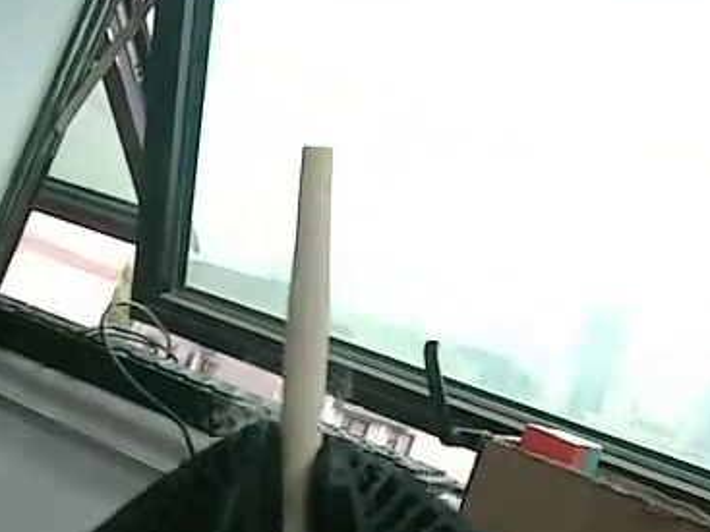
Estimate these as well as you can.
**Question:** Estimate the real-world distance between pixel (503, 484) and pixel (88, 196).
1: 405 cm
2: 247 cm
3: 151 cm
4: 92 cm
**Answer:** 4

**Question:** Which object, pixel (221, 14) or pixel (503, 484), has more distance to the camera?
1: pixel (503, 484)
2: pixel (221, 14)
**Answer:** 2

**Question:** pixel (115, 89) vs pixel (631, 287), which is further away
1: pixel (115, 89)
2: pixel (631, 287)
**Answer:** 1

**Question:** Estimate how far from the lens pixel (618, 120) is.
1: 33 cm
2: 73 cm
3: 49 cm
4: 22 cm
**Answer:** 2

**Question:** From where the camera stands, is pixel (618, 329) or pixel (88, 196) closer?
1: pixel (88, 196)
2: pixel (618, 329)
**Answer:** 2

